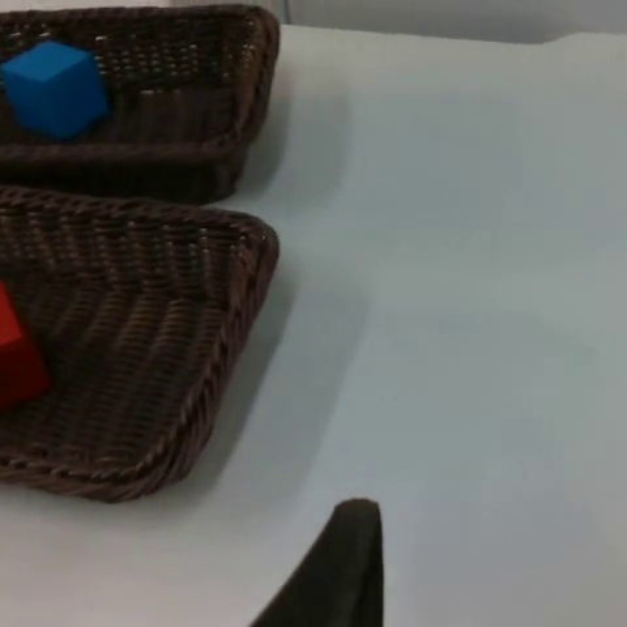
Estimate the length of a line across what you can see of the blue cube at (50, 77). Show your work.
True size ~ 7.2 cm
Endpoints: (36, 46), (76, 135)
Size in the image = sqrt((76 - 36)**2 + (135 - 46)**2) = 98 px
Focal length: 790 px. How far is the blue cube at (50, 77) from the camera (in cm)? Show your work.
Distance = focal length * true size / size in the image = 790 * 7.2 / 98 = 58.0 cm
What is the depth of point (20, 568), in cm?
41.5
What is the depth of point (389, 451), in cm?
45.1
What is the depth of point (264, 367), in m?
0.494
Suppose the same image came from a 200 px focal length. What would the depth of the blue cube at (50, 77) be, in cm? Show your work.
Distance = focal length * true size / size in the image = 200 * 7.2 / 98 = 14.7 cm
